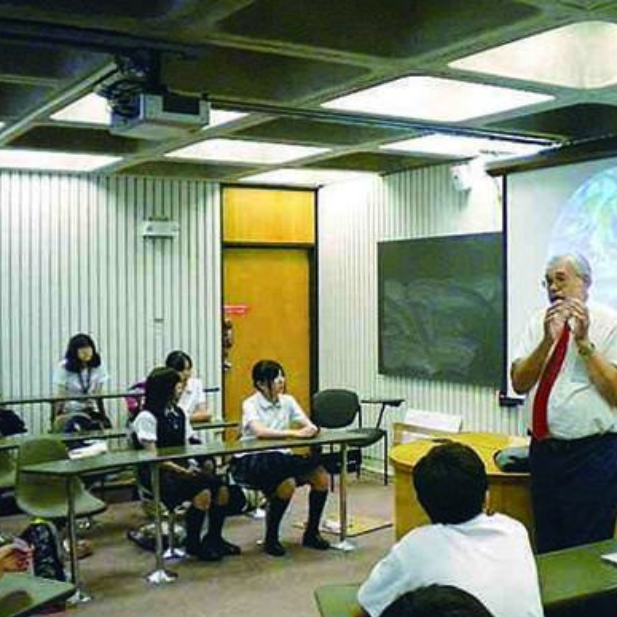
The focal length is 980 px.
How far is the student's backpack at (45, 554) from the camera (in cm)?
477.0
